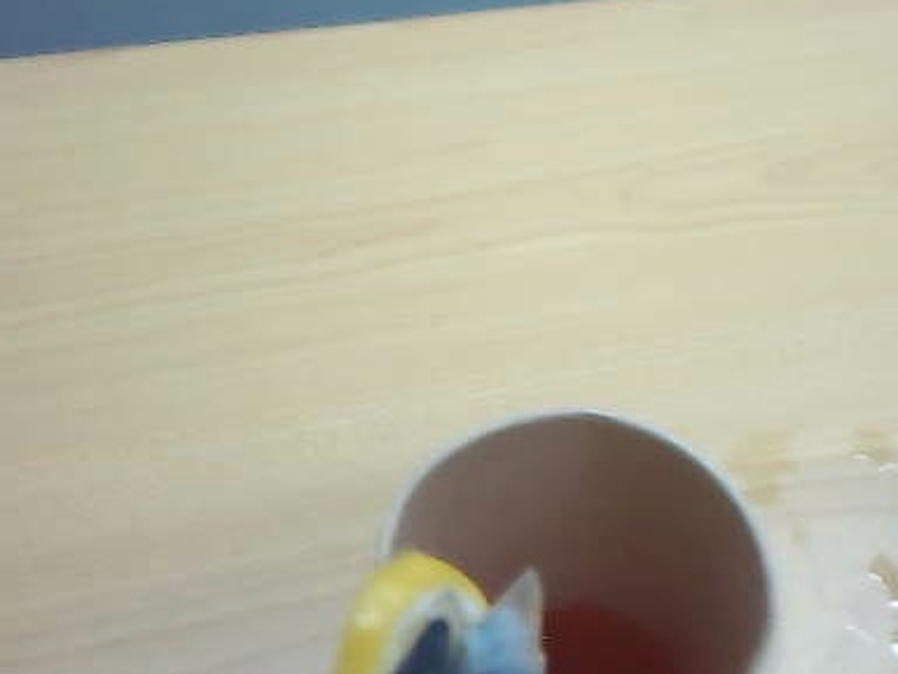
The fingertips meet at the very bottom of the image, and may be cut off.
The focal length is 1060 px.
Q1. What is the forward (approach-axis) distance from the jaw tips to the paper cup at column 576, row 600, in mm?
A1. 113

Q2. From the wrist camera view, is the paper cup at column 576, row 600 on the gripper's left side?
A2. no

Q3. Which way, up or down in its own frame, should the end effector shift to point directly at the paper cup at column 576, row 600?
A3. down

